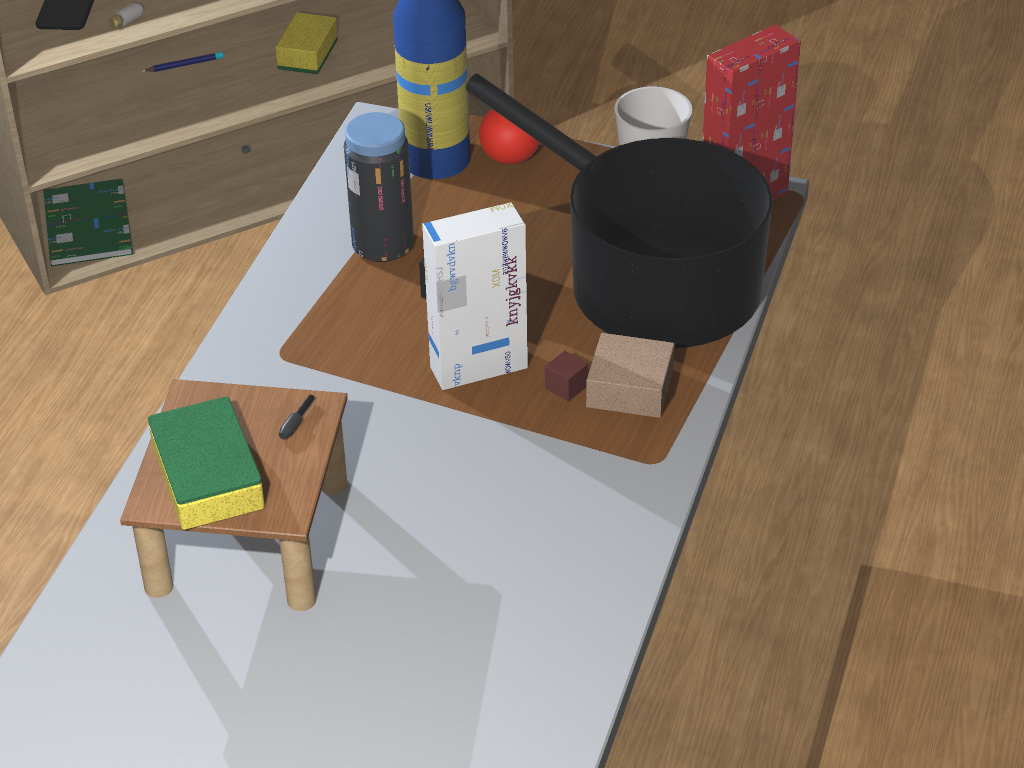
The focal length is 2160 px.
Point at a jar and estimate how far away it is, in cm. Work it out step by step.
Pixel: (379, 187)
Endpoints: (374, 112), (383, 261)
Span in pixels = √((383 - 374)² + (261 - 112)²) = 149 px
Real span ≈ 15.8 cm
Depth = focal length · real span / span in pixels = 2160 · 15.8 / 149 = 229.0 cm
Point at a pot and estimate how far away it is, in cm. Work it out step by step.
Pixel: (662, 220)
Endpoints: (579, 307), (628, 143)
Span in pixels = √((628 - 579)² + (307 - 143)²) = 171 px
Real span ≈ 18.1 cm
Depth = focal length · real span / span in pixels = 2160 · 18.1 / 171 = 228.6 cm
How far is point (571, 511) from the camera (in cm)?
198.9
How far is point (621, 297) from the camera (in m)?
2.13
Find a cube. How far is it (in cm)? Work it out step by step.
Pixel: (566, 375)
Endpoints: (547, 364), (585, 386)
Span in pixels = √((585 - 547)² + (386 - 364)²) = 44 px
Real span ≈ 4.4 cm
Depth = focal length · real span / span in pixels = 2160 · 4.4 / 44 = 216.0 cm
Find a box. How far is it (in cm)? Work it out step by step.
Pixel: (476, 295)
Endpoints: (427, 298), (525, 293)
Span in pixels = √((525 - 427)² + (298 - 293)²) = 98 px
Real span ≈ 9.4 cm
Depth = focal length · real span / span in pixels = 2160 · 9.4 / 98 = 207.2 cm
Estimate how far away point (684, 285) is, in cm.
209.8
